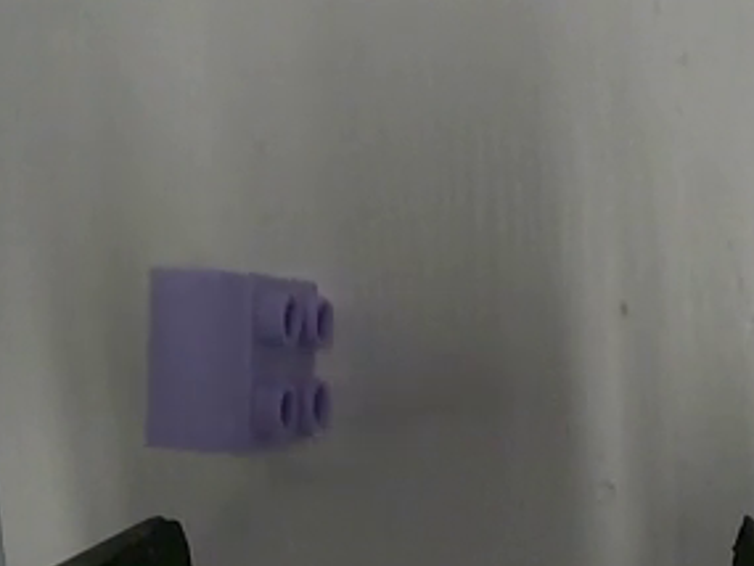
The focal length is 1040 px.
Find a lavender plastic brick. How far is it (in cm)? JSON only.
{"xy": [234, 337], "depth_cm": 18.0}
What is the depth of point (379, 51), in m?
0.200
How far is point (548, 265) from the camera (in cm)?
19.7
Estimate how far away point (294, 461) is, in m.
0.211
